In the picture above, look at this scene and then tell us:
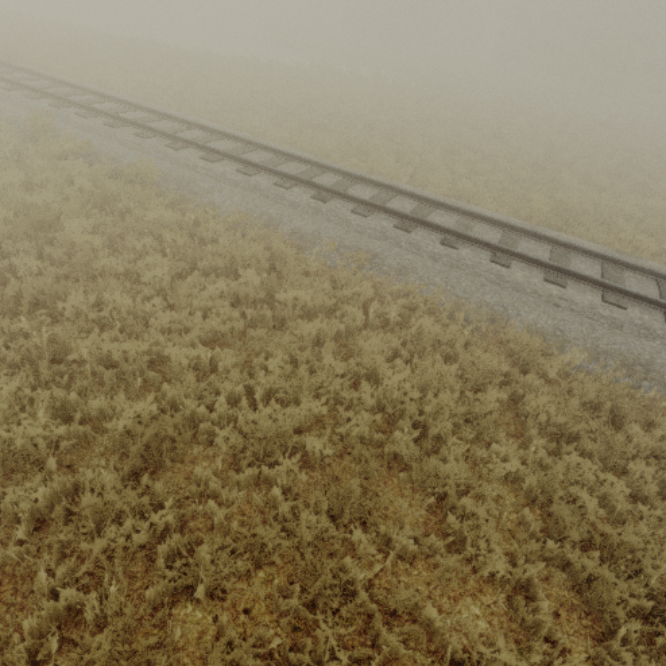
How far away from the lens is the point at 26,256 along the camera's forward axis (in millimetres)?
6708

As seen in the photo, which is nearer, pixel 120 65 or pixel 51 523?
pixel 51 523

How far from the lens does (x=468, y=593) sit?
4.57 m

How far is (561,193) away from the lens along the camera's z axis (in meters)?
15.2

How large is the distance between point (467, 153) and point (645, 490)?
46.6 feet

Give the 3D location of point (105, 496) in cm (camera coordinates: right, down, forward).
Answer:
(-211, 151, 388)

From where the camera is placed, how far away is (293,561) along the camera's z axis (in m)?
4.43

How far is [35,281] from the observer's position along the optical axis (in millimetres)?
6470

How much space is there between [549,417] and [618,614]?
2569mm

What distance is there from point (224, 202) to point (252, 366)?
5.11 meters

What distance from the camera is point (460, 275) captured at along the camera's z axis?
29.0 ft

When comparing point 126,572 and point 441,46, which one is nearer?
point 126,572

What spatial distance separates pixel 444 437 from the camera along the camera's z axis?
18.9ft

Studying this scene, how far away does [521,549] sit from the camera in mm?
4827

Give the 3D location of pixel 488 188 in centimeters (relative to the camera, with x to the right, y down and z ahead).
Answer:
(506, -480, 1449)

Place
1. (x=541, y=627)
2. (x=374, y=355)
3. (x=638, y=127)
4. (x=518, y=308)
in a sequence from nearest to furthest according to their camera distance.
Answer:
(x=541, y=627), (x=374, y=355), (x=518, y=308), (x=638, y=127)

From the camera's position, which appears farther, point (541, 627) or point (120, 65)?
point (120, 65)

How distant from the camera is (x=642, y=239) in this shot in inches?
490

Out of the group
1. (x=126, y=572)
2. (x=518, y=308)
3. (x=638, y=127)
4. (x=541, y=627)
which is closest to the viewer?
(x=126, y=572)

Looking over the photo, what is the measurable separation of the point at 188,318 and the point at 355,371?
2741 millimetres

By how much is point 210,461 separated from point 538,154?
67.9ft
